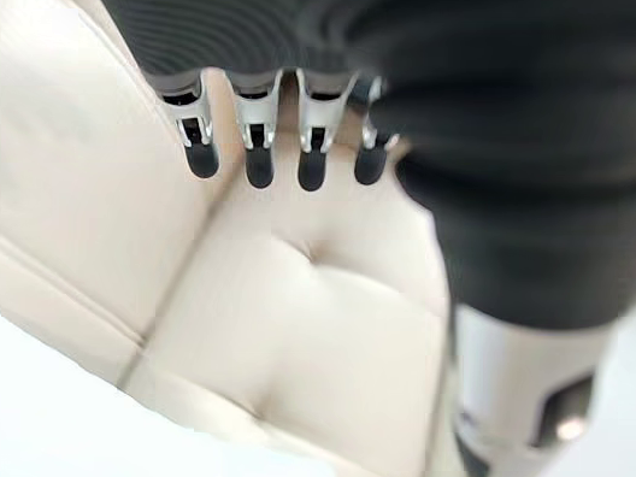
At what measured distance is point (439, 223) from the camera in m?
0.06

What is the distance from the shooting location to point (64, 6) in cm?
31.7

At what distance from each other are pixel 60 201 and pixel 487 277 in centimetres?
38.5

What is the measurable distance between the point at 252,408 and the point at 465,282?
0.40 metres

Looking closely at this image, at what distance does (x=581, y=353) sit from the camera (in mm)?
66

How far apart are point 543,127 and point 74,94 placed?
0.40m

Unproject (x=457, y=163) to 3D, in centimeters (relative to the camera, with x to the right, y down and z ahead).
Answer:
(2.1, -1.1, 5.7)

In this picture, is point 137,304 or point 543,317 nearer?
point 543,317

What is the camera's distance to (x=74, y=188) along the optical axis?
0.35 metres

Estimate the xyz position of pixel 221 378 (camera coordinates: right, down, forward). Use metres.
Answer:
(-0.108, 0.157, 0.418)

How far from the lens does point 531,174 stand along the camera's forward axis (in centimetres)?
4.8

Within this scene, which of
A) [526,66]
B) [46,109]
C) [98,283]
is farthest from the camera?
[98,283]

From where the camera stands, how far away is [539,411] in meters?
0.08

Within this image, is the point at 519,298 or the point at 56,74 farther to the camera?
the point at 56,74

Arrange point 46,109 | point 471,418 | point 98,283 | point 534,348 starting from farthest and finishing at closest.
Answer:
point 98,283
point 46,109
point 471,418
point 534,348

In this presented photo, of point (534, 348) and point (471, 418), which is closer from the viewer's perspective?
point (534, 348)

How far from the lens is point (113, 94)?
37.0 cm

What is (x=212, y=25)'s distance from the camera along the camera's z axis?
6.9 cm

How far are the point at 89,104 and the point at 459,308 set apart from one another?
1.282 ft

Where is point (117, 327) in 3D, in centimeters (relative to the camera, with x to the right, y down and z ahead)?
(-22.6, 10.0, 42.4)

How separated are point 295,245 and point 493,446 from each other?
0.42 m

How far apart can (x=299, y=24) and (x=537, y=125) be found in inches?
1.59

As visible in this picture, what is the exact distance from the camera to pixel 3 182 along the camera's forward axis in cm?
29.9
